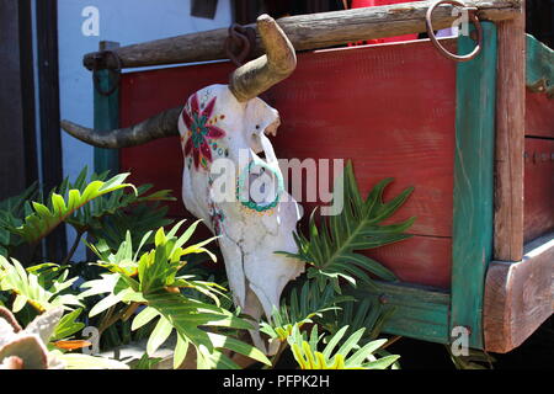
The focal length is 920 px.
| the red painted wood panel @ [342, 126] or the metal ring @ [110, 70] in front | the red painted wood panel |
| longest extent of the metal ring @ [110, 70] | 0.10 m |
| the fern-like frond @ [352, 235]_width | 0.20 m |
